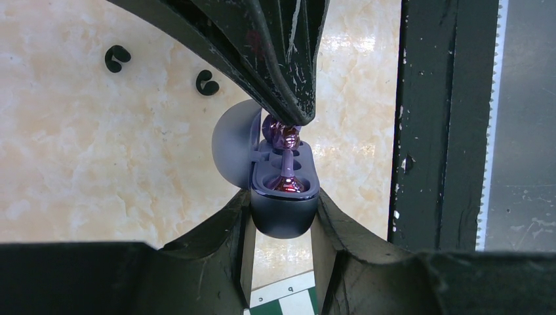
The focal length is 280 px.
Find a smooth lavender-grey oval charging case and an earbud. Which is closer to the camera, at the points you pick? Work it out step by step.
Smooth lavender-grey oval charging case: at (248, 161), depth ≈ 10.5 cm
Earbud: at (117, 52), depth ≈ 28.2 cm
Comparison: 10.5 < 28.2
Answer: smooth lavender-grey oval charging case
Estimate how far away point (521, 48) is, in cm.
34.5
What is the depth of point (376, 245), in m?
0.075
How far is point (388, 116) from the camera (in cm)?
33.8
